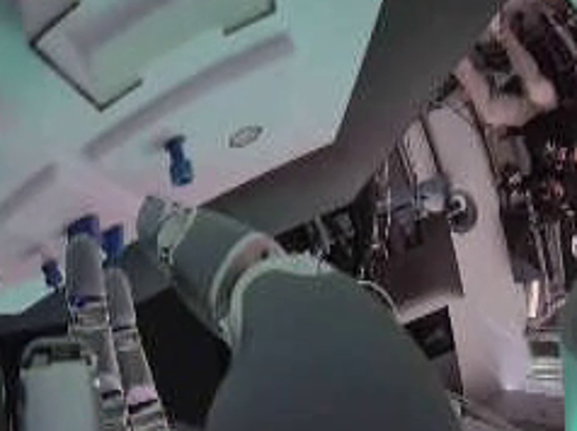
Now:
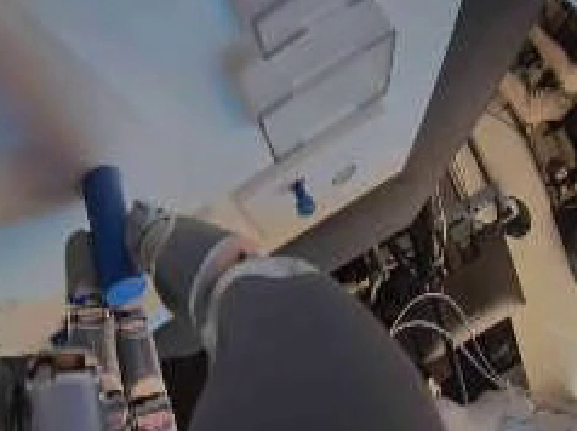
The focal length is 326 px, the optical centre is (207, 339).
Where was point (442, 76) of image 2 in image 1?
[384, 24]
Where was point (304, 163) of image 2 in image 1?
[173, 116]
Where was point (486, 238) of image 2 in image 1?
[430, 226]
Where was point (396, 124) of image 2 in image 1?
[318, 79]
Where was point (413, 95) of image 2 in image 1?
[341, 42]
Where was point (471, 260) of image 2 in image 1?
[414, 246]
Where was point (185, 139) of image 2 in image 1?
out of view
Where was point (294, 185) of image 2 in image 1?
[168, 143]
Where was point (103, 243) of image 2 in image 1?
out of view
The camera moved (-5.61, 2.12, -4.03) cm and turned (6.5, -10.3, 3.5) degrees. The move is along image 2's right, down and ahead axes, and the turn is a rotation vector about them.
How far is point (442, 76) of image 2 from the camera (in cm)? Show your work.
In image 1: (384, 24)
Lens distortion: too large to triangulate
Depth ≈ 16.6 cm
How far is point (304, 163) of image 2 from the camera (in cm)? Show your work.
In image 1: (173, 116)
Lens distortion: too large to triangulate
Depth ≈ 19.3 cm
